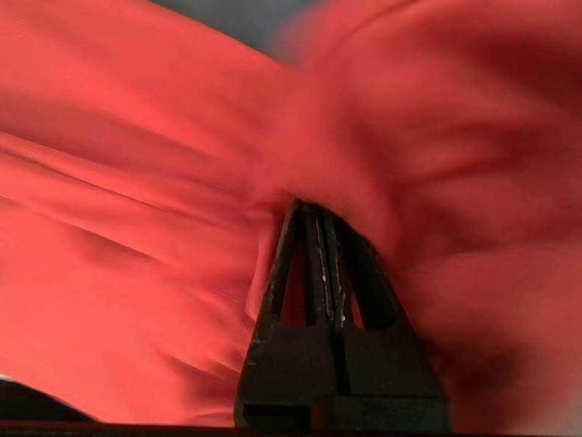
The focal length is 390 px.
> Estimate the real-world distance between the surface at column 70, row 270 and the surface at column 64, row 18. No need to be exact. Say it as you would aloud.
eighty-five millimetres
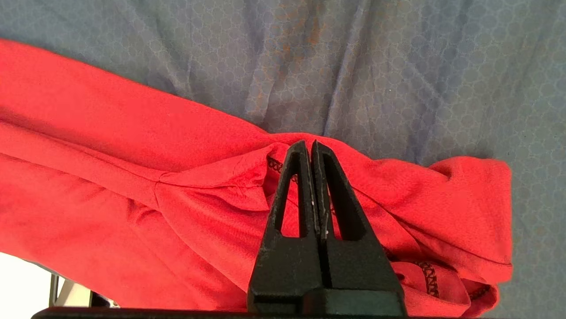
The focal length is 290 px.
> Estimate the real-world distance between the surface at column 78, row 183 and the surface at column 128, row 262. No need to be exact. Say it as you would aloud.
sixty-seven millimetres
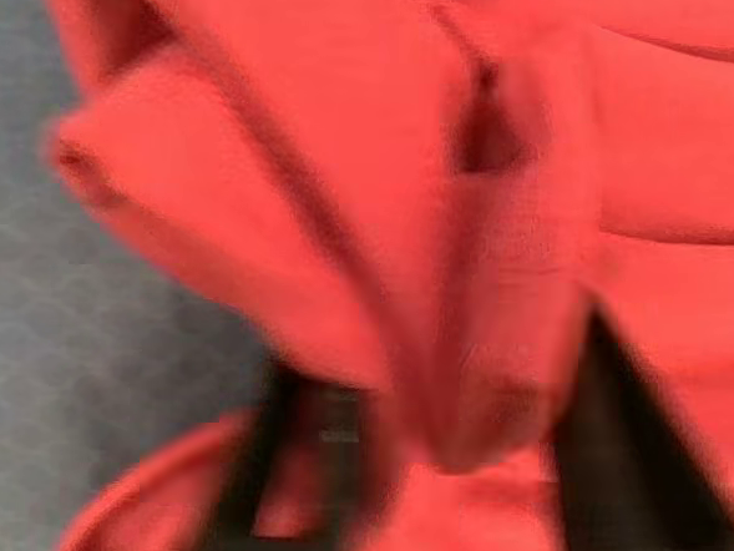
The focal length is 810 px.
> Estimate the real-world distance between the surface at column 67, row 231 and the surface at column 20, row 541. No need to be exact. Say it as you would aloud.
sixty-seven millimetres
